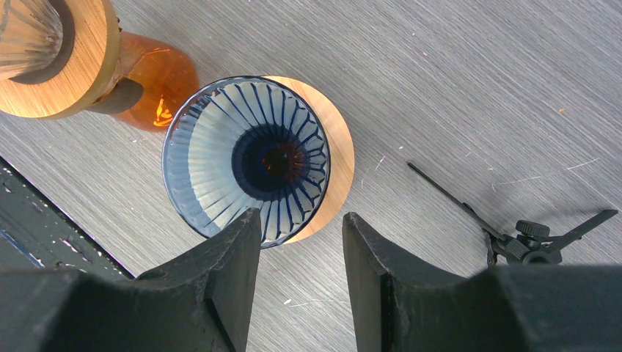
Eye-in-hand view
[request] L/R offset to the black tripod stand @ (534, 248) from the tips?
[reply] right by 17.5 centimetres
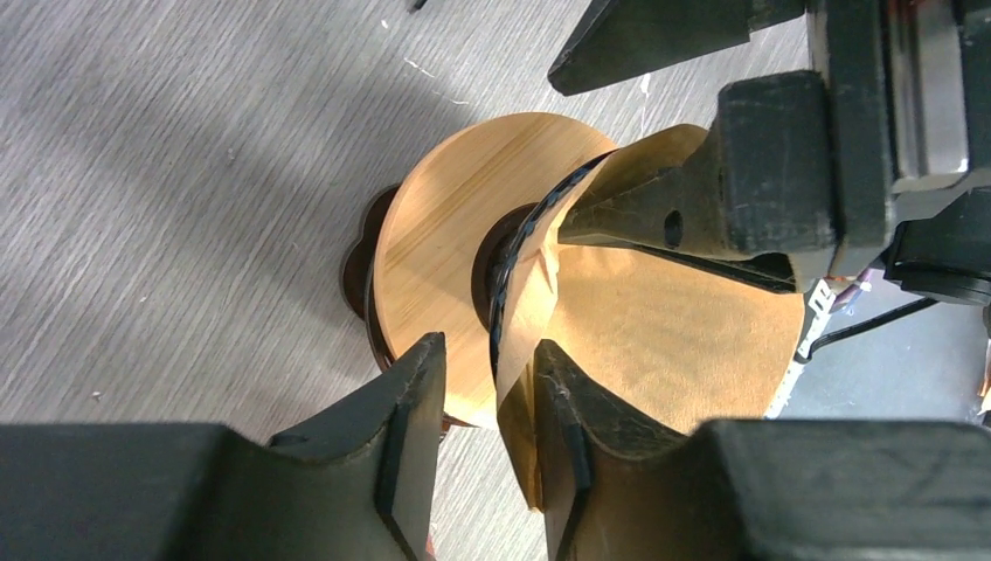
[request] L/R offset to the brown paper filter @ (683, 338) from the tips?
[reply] right by 6.4 centimetres
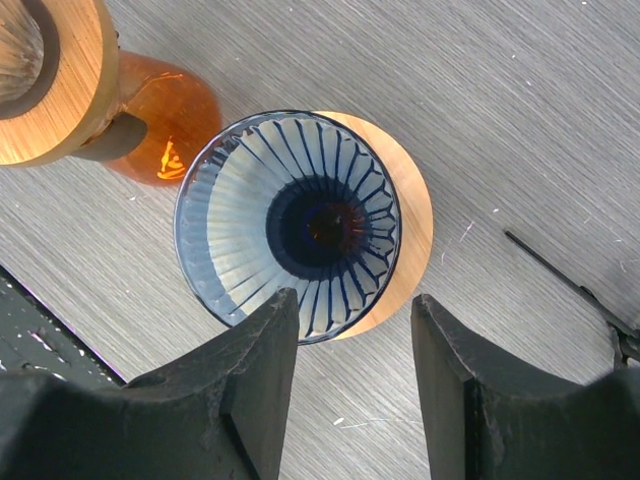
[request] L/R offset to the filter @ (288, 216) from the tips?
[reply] left by 3.7 centimetres
